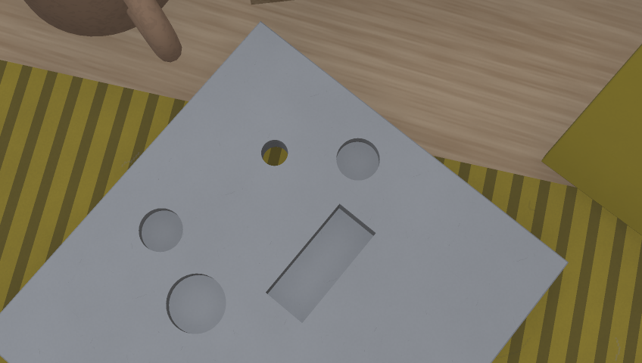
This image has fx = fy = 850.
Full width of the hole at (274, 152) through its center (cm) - 1.1cm
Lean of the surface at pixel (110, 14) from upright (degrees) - 0 deg
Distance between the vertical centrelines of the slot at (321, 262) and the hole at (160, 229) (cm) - 6.4cm
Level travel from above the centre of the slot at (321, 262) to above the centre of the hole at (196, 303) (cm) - 5.1cm
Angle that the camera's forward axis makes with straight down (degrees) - 12 deg
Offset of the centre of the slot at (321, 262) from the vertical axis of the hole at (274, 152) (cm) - 4.8cm
